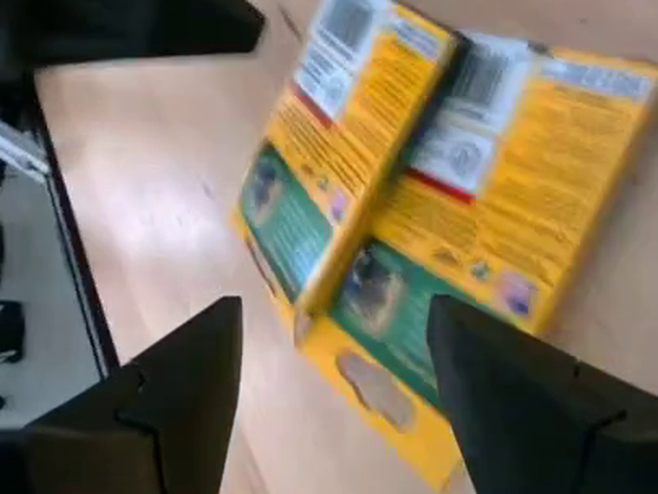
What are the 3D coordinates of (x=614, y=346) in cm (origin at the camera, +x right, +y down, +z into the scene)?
(6.8, 2.4, 13.1)

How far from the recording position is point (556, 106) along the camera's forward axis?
12.9 centimetres

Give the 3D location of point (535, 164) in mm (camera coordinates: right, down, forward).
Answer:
(50, -20, 132)

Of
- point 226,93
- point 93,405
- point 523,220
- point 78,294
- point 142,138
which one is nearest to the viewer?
point 93,405

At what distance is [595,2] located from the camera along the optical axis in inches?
5.30

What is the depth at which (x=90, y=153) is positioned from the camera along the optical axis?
0.368 metres

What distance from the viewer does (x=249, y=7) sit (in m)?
0.165

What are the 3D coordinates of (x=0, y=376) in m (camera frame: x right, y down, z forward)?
(-2.212, 0.871, 3.428)

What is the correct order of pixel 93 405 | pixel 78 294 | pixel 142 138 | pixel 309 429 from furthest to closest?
pixel 78 294 → pixel 142 138 → pixel 309 429 → pixel 93 405

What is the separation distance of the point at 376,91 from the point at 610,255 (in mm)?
76

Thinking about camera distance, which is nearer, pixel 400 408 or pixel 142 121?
pixel 400 408

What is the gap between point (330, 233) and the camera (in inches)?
6.57

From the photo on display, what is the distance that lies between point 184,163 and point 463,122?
0.171 meters

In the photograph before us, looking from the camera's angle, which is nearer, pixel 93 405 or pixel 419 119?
pixel 93 405

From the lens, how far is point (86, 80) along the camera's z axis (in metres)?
0.377

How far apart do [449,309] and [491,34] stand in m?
0.094

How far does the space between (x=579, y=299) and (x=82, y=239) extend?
13.42 inches

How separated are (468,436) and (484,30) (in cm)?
11.7

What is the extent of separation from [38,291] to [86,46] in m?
3.288

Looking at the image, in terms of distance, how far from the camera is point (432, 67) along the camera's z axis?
0.142m

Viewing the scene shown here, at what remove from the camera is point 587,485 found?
0.062 metres

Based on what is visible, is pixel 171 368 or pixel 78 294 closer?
pixel 171 368

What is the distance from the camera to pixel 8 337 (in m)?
3.044
